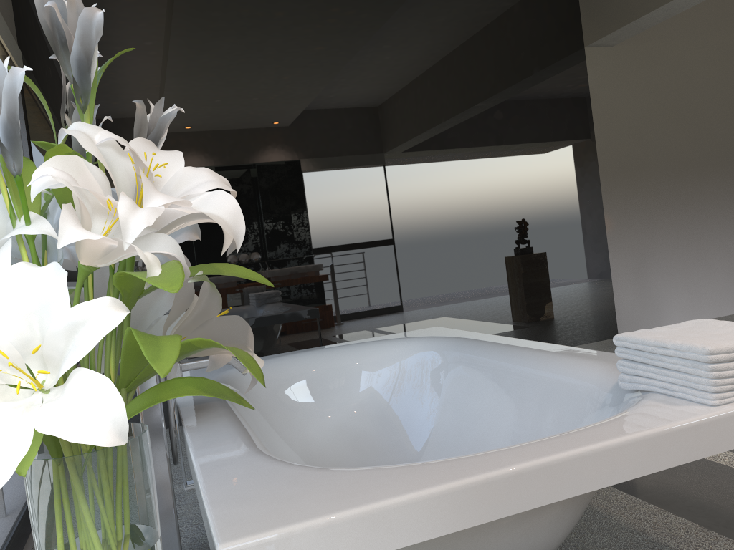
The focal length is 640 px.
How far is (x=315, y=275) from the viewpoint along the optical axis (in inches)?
167

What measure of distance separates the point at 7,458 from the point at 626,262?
203 inches

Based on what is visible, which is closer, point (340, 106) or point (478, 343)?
point (478, 343)

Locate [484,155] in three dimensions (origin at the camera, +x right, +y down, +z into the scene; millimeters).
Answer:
(870, -839, 4691)

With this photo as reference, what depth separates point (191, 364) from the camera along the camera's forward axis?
1.92 meters

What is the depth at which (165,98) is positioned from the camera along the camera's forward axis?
155 inches

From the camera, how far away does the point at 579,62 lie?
499 centimetres

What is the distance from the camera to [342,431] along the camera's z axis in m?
2.76

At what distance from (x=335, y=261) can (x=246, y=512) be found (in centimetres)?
324

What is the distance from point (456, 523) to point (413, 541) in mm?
83

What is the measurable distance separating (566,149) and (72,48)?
4686 mm

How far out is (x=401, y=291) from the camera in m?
4.45

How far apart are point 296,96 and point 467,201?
143cm

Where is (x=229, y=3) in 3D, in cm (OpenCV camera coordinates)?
(-88, -171, 409)

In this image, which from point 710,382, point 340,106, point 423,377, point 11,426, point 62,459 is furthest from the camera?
point 340,106

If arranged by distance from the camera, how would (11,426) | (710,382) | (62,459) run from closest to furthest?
(11,426)
(62,459)
(710,382)

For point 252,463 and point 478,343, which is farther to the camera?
point 478,343

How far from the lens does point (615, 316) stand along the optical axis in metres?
5.06

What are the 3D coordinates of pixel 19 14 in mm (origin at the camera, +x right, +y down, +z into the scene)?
(-2015, -1475, 3687)

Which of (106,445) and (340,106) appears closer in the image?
(106,445)

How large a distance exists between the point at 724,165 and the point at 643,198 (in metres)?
0.93

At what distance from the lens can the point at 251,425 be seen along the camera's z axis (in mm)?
2474

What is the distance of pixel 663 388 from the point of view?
149 cm
